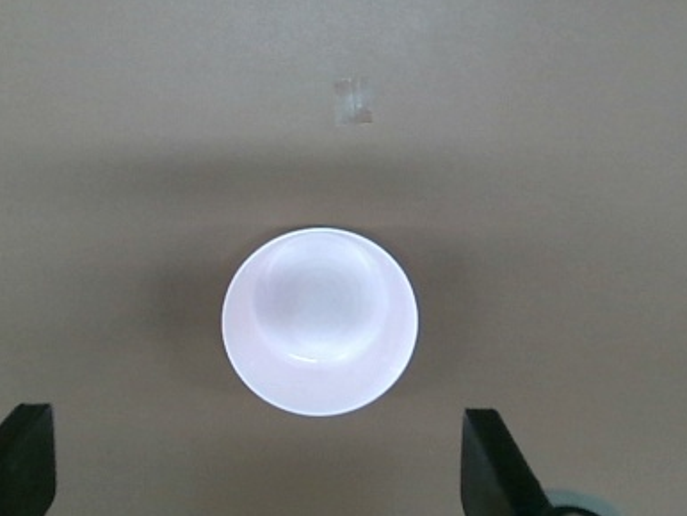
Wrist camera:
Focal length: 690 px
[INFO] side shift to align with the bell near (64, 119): no bell in view
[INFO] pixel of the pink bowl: (319, 321)
